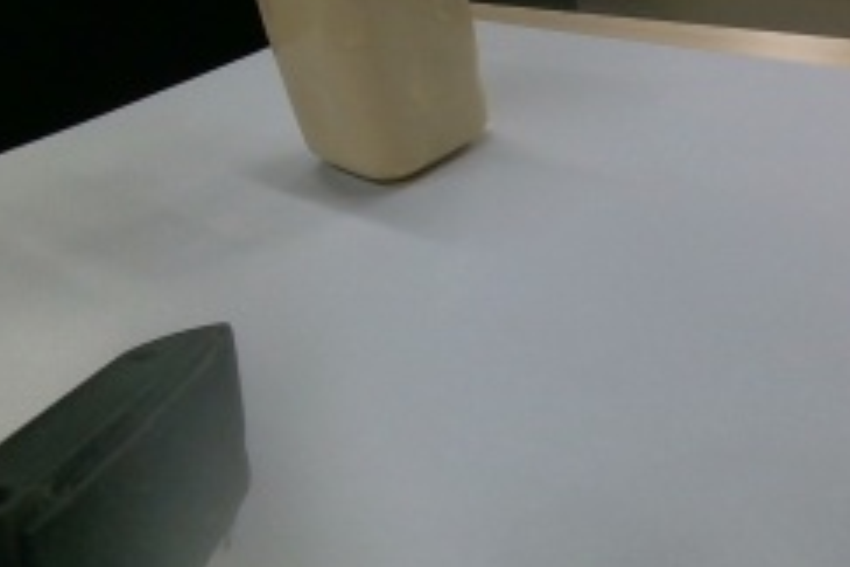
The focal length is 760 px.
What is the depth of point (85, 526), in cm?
6.3
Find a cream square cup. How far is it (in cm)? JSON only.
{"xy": [365, 12], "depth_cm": 33.6}
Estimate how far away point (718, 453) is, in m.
0.216
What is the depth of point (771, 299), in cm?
26.8
